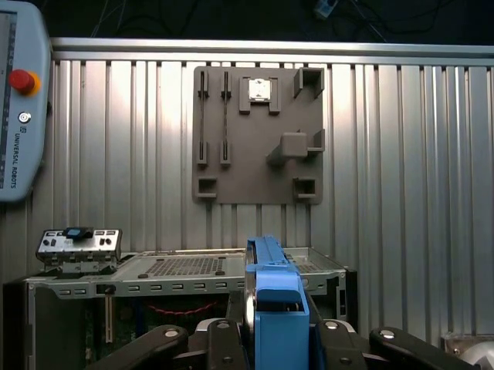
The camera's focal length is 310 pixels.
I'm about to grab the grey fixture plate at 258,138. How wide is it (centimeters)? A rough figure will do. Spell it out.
Twenty centimetres.
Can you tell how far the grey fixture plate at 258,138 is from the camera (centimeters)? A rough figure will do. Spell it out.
Forty-eight centimetres.
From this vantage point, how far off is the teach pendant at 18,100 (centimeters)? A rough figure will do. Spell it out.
Forty-four centimetres.
